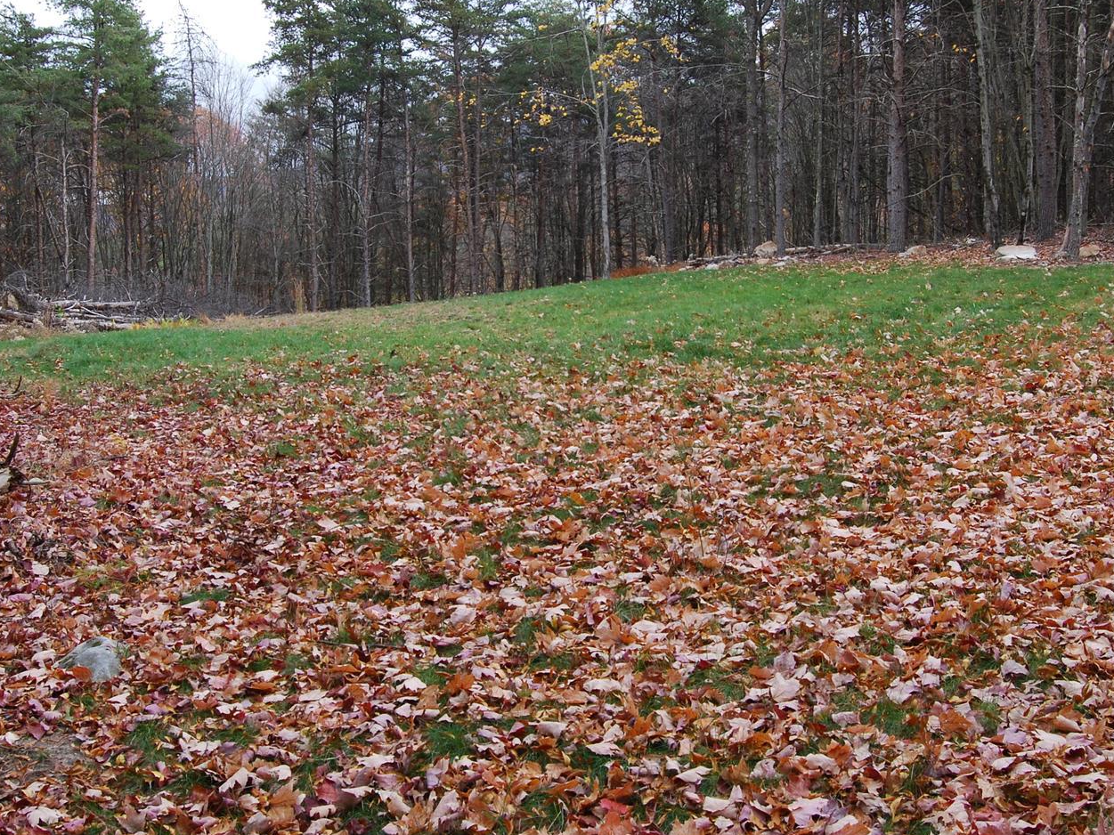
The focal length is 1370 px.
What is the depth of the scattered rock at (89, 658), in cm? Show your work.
Opposite edges: (59, 661), (121, 661)
Actual size ≈ 24.9 cm
Size in pixels = 121 − 59 = 62 px
Distance from the camera = focal length × actual size / size in pixels = 1370 × 24.9 / 62 = 550.2 cm
